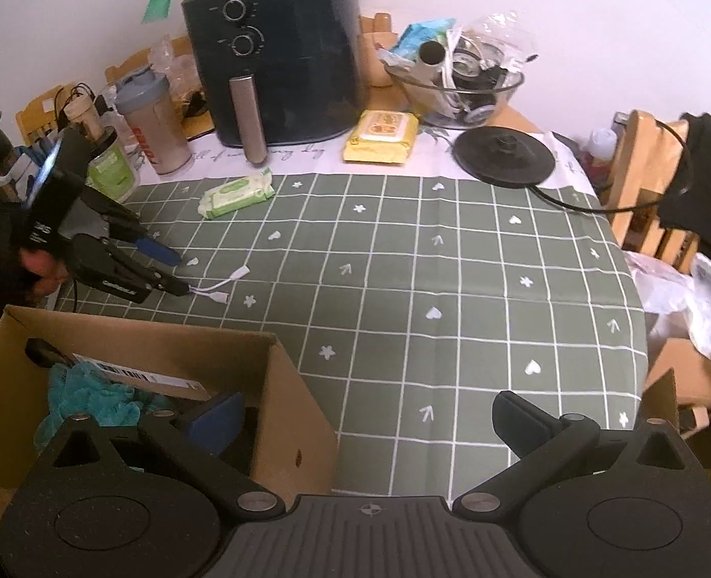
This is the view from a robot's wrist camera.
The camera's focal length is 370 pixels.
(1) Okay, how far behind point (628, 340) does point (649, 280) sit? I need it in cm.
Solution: Roughly 7.0 cm.
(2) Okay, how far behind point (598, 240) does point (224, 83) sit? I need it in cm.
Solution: Roughly 8.7 cm.
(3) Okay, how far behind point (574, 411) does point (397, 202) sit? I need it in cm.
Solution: Roughly 18.3 cm.
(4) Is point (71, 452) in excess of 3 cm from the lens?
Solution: Yep.
